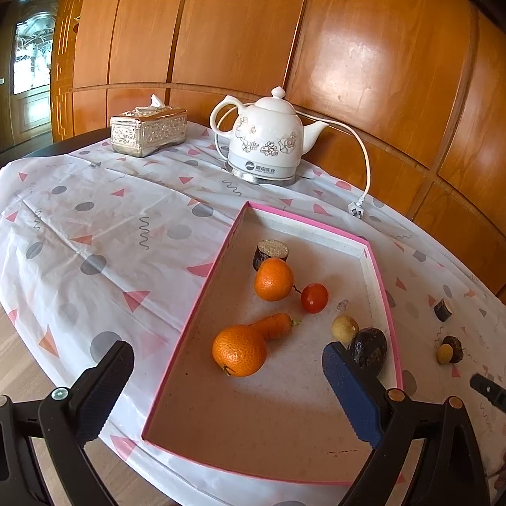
> Distance from camera: which is greater, the pink-rimmed tray at 278,422 or the glossy red tomato at 315,293? Answer in JSON.
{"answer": "glossy red tomato"}
> need width of the orange at 274,281
Use cm. Answer in JSON.
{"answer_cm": 3.5}
> Depth of the orange at 274,281 from the viewer, in cm? Answer in JSON.
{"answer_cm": 21.2}
